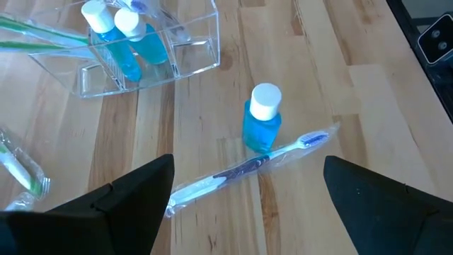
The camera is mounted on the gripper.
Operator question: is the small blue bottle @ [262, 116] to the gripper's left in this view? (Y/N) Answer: N
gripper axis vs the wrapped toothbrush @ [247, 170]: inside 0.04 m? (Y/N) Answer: N
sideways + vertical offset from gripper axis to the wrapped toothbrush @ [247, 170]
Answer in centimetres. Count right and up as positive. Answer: (1, -7)
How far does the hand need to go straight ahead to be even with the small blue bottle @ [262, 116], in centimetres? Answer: 8
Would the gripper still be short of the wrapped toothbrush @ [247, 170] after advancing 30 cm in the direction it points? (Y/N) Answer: N
